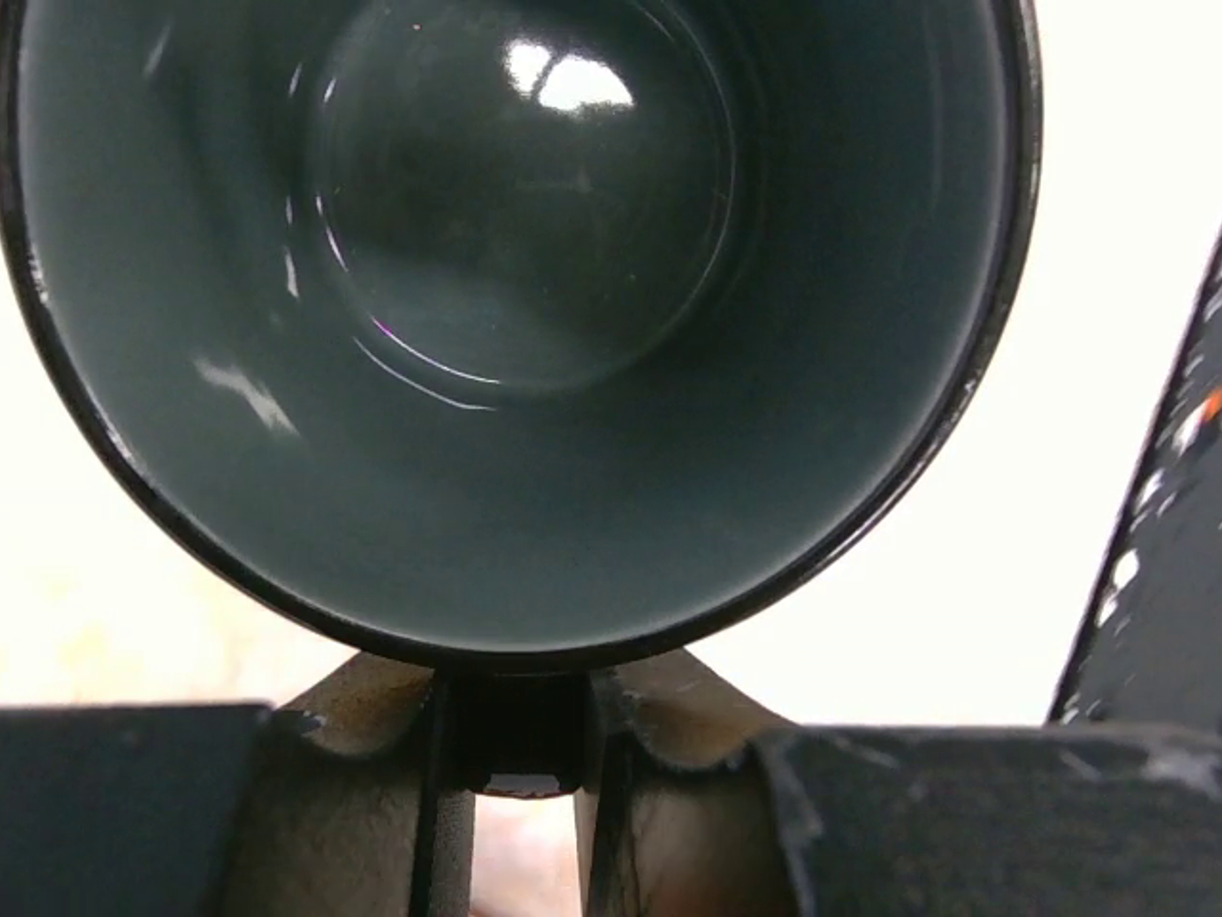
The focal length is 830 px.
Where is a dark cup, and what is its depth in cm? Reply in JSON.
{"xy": [516, 281], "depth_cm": 12.9}
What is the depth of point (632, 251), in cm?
12.6
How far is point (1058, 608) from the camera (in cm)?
33.1
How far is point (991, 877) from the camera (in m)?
0.030
